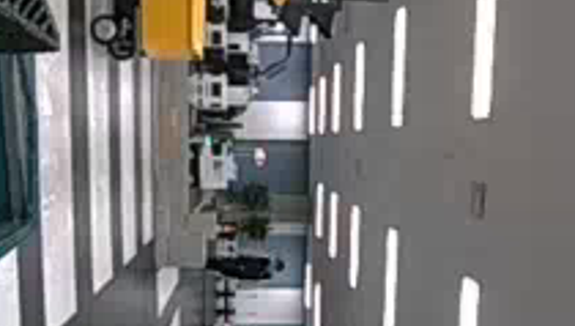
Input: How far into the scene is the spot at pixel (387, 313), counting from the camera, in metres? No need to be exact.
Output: 6.70 metres
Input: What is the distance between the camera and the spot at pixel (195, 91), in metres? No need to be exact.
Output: 9.08 metres
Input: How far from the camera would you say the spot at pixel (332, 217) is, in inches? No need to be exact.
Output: 445 inches
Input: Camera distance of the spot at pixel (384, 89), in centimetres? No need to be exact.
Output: 726 centimetres
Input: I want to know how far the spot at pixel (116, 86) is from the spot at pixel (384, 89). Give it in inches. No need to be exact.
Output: 142 inches
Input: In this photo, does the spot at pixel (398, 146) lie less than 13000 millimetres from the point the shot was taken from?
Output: yes
